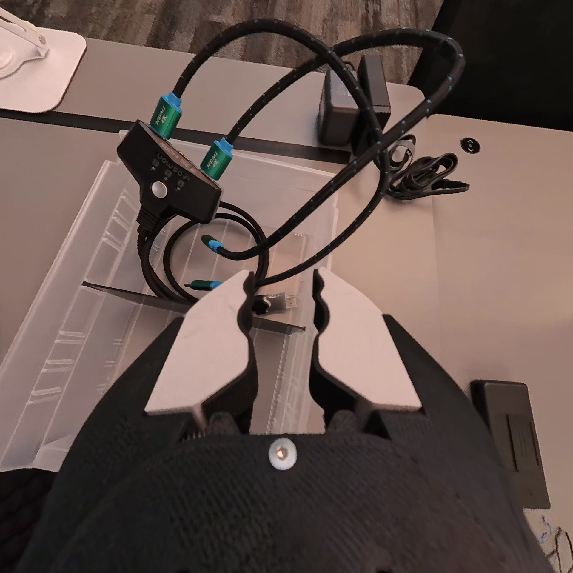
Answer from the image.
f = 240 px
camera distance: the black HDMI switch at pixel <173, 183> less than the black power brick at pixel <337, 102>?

yes

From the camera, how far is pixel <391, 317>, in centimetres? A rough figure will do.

9

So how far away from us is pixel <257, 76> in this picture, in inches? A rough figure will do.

15

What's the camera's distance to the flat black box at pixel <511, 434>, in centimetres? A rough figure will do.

28

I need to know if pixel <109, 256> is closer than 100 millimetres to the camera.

no

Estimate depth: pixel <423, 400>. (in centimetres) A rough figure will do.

6

